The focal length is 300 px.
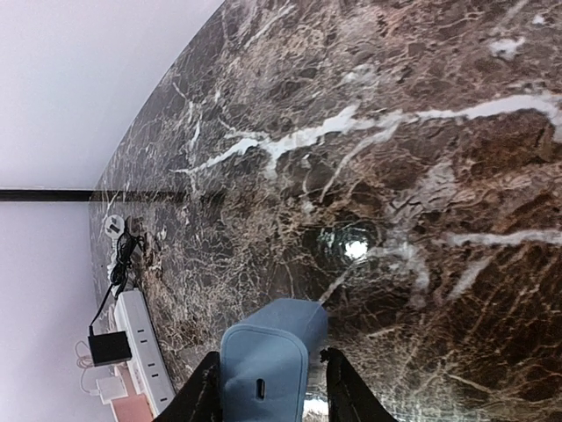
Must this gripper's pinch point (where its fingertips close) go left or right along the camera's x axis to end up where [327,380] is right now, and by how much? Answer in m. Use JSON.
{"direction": "right", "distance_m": 0.018}

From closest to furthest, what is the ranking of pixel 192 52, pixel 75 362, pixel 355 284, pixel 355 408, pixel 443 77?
pixel 355 408
pixel 443 77
pixel 355 284
pixel 192 52
pixel 75 362

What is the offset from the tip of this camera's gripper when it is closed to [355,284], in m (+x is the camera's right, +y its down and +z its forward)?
(0.034, -0.022, 0.026)

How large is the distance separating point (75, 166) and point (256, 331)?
0.691 metres

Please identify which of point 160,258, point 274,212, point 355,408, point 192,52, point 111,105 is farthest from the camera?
point 111,105

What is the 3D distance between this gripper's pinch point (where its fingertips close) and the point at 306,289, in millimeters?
51

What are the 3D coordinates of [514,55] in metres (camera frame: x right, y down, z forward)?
(0.079, -0.051, 0.068)

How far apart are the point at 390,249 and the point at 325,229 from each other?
3.3cm

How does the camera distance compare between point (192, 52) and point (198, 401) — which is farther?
point (192, 52)

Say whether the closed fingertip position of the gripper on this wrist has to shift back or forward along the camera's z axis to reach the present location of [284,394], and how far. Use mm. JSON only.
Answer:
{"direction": "back", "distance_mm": 18}

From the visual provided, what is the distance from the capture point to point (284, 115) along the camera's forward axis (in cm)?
15.2

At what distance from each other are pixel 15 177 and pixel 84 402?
0.686 metres

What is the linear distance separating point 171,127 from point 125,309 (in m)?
0.215

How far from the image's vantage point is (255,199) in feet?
0.555

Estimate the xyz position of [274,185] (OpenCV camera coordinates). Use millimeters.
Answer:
(1, -14, 157)

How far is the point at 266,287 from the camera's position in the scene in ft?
0.535

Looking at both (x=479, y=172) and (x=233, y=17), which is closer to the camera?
(x=479, y=172)

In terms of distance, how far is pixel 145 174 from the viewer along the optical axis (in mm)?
326

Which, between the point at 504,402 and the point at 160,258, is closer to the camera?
the point at 504,402

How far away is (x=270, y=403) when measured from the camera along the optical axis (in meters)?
0.077

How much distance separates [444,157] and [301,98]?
7.8cm

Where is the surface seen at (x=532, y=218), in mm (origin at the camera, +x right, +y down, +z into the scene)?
(79, 2, 68)

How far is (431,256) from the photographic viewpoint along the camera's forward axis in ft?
0.312

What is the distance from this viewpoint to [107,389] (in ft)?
1.238

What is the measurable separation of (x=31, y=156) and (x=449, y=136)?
2.229ft

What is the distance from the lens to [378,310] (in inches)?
4.37

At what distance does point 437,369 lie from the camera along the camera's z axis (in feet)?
0.293
